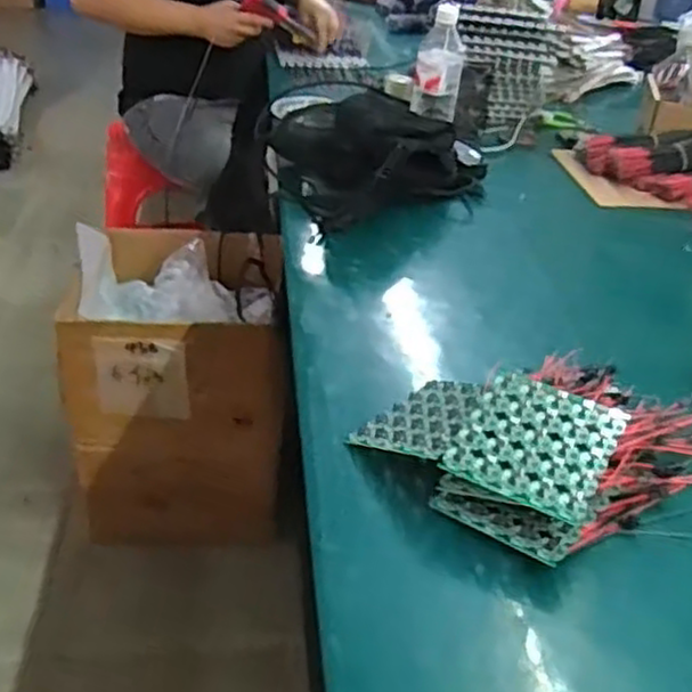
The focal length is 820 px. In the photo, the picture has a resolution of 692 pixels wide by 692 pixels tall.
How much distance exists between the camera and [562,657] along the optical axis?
53.5 centimetres

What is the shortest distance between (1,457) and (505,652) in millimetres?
1611

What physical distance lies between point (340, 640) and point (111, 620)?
2.995 ft

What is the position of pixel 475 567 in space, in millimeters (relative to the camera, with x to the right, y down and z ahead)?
(93, 158, 586)

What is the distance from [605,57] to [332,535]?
1808 mm

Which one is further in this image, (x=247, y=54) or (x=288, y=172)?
(x=247, y=54)

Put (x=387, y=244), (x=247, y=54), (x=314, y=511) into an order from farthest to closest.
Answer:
(x=247, y=54), (x=387, y=244), (x=314, y=511)

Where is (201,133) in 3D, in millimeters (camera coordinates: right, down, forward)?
(-332, -486, 1888)

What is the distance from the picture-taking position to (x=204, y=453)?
1.468m

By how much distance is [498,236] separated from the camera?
3.826 feet

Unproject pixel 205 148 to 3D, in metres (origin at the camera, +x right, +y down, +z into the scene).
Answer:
(-0.323, -0.455, 1.898)

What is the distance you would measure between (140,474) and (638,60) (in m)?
1.700

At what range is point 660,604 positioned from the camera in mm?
598

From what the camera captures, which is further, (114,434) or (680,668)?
(114,434)

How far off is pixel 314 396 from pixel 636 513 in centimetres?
30.2

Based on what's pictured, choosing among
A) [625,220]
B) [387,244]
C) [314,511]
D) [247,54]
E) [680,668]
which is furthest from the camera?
[247,54]

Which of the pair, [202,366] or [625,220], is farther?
[202,366]

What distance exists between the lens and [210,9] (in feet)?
6.056

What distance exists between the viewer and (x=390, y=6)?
2.649 metres

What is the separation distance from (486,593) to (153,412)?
0.971 m

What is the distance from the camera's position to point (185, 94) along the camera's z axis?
1.885 metres

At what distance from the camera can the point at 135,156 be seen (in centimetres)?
216.2

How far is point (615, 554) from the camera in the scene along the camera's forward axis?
0.628m
